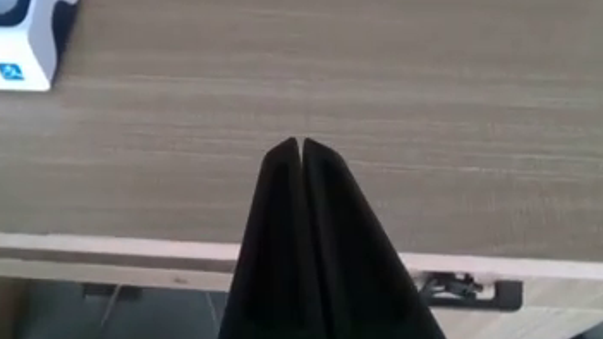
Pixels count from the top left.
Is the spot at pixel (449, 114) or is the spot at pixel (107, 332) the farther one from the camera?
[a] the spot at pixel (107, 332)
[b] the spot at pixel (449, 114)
[a] the spot at pixel (107, 332)
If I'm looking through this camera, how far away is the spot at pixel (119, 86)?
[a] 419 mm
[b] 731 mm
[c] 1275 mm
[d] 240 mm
[a] 419 mm
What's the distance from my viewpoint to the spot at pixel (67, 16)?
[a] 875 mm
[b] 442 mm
[b] 442 mm
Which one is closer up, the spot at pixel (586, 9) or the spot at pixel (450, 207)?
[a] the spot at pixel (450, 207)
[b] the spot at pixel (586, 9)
[a] the spot at pixel (450, 207)
